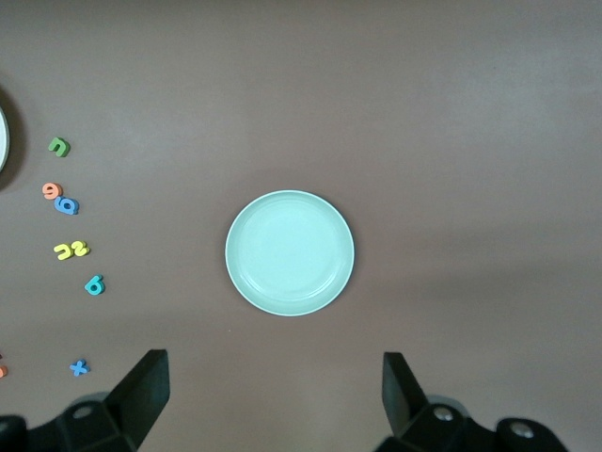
I'd like to know the distance between the surface at (127,130) and the surface at (130,91).

approximately 5.8 cm

What distance separates the surface at (232,199) from the surface at (111,189)?

approximately 19.6 cm

Tell me how far into the scene the surface at (232,199) sits, measured from the camera.

approximately 57.6 cm

The surface at (173,101) — depth?

approximately 55.3 cm

So how far away from us is the surface at (130,91) in this picture?

approximately 55.2 cm

